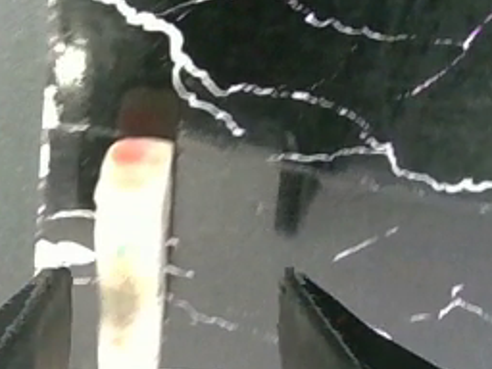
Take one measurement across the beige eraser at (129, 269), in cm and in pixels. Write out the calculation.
True size ≈ 1.3 cm
Opposite edges: (99, 268), (164, 271)
Size in pixels = √((164 - 99)² + (271 - 268)²) = 65 px
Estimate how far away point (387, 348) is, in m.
0.102
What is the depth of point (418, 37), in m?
0.129
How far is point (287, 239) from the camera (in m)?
0.158
